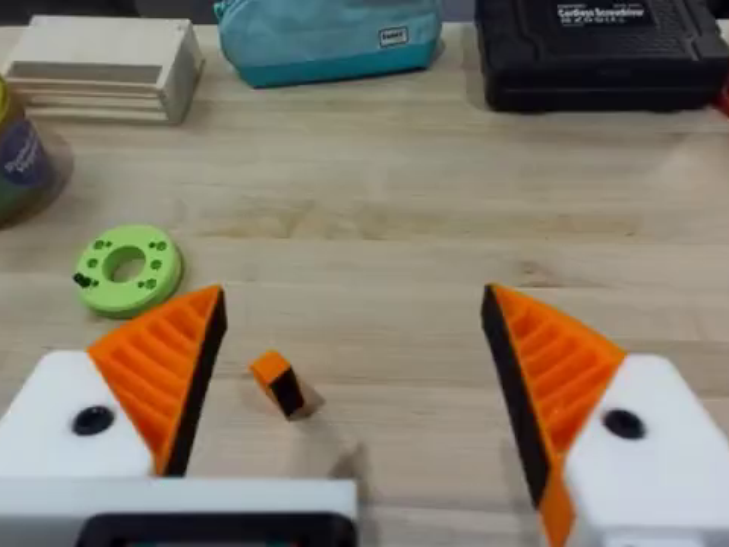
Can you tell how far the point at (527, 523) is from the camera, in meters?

Roughly 0.393 m

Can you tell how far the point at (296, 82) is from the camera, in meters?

Roughly 0.615 m

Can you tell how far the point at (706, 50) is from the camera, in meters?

Roughly 0.536 m

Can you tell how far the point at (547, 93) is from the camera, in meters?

Roughly 0.562 m

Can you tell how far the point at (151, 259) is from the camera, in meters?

Roughly 0.480 m

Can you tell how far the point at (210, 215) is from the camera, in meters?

Roughly 0.528 m

